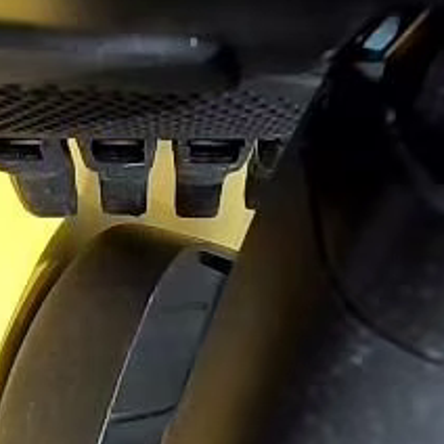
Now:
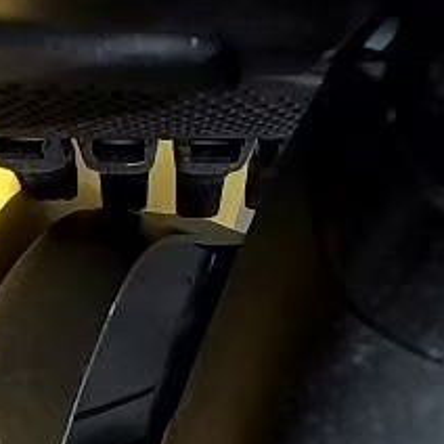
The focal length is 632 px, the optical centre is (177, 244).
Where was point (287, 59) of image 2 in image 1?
on the gripper
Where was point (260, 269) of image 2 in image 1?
on the gripper
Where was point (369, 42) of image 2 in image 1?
on the gripper
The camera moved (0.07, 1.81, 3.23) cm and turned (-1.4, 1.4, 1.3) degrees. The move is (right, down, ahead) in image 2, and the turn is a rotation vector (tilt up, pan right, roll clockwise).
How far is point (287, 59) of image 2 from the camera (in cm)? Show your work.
In image 1: it moves with the camera, so can't triangulate
Depth by eye ≈ 6.1 cm
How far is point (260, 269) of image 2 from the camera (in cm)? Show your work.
In image 1: it moves with the camera, so can't triangulate
Depth by eye ≈ 6.4 cm
